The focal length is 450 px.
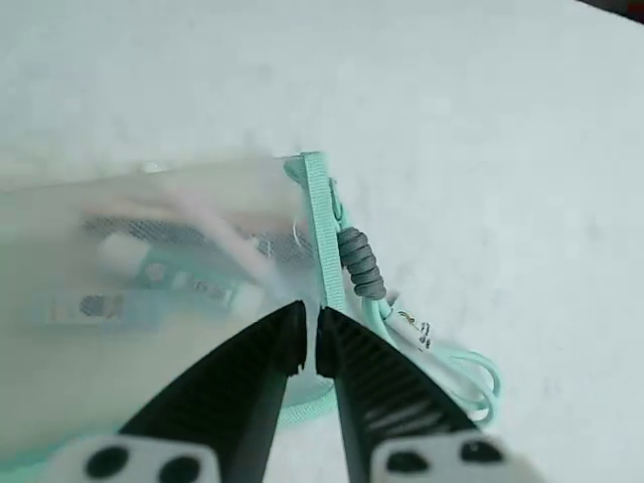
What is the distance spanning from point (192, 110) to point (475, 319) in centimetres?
20.3

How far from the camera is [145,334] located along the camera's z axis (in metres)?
0.225

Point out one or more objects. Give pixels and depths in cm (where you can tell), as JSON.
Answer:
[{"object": "dark grey coil", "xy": [361, 263], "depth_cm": 23.2}, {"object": "teal cord", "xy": [457, 367]}, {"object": "teal band", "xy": [319, 221]}]

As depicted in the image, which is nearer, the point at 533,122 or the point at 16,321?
the point at 16,321

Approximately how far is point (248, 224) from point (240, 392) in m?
0.164

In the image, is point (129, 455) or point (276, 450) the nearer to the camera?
point (129, 455)

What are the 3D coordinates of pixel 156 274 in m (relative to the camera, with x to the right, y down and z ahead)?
(-0.091, 0.017, 0.233)

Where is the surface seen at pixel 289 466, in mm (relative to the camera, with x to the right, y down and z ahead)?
(-21, 109, 220)

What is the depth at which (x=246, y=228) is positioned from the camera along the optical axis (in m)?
0.251

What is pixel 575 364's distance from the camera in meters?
0.260

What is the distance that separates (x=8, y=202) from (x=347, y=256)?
17.6cm

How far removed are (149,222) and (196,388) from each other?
16.6 centimetres

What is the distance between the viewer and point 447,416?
8.8 cm

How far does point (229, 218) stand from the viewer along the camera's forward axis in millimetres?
251

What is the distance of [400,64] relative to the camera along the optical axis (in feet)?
0.996

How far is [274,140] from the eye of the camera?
0.886ft

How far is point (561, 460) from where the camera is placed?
24.3 centimetres

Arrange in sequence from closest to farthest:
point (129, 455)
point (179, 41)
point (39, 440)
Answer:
point (129, 455) < point (39, 440) < point (179, 41)
